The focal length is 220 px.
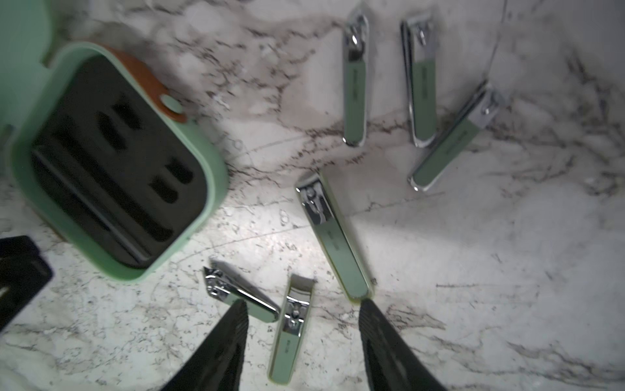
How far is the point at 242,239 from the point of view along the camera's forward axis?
0.483 ft

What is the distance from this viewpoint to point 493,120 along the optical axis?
0.375 ft

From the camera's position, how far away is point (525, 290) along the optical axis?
0.436 feet

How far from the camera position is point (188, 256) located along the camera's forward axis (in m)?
0.155

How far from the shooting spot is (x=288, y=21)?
0.115 metres

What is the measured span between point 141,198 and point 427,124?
0.556 ft

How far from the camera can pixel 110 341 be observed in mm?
182

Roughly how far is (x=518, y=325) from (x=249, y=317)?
177 millimetres

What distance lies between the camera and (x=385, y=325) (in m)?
0.077

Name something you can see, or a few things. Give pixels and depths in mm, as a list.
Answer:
- loose clipper (292, 331): 143 mm

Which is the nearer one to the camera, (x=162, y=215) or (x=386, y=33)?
(x=386, y=33)

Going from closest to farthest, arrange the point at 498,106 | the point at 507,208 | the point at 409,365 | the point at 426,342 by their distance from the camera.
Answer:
the point at 409,365 < the point at 498,106 < the point at 507,208 < the point at 426,342

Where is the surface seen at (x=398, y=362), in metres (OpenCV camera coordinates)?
(0.027, 0.046, 0.062)

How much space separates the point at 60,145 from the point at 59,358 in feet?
0.621

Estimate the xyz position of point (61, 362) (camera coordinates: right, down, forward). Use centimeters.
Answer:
(-21.6, 14.3, 19.4)

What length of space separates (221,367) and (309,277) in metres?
0.085

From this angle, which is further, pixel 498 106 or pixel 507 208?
pixel 507 208

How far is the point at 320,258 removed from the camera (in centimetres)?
14.4
